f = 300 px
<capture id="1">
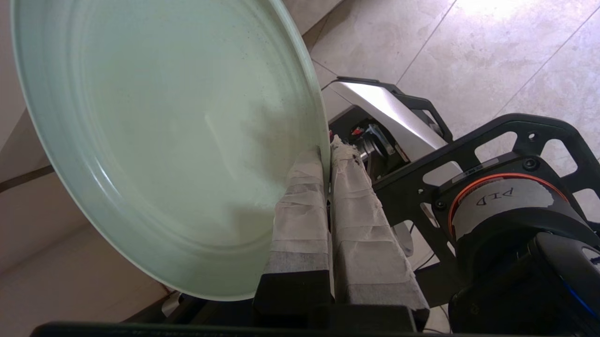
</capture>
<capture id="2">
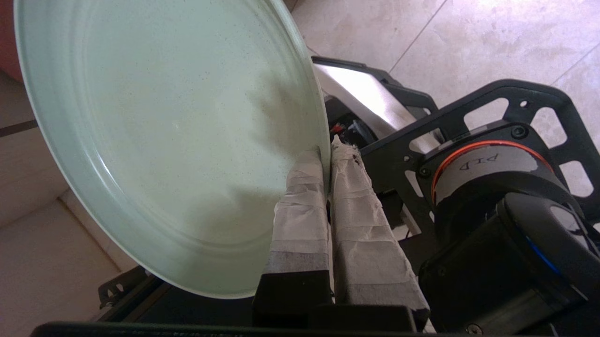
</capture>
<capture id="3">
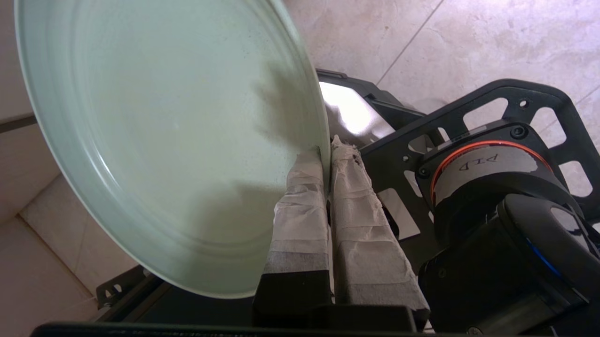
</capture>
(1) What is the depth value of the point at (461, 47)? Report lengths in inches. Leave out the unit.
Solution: 24.1
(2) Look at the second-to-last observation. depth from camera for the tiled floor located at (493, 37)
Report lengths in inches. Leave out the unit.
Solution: 28.9
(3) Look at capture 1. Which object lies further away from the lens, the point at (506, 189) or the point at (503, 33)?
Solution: point at (503, 33)
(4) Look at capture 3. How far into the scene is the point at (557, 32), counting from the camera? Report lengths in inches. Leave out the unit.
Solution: 21.8
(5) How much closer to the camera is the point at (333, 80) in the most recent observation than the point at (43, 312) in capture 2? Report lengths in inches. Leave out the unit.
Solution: 40.8
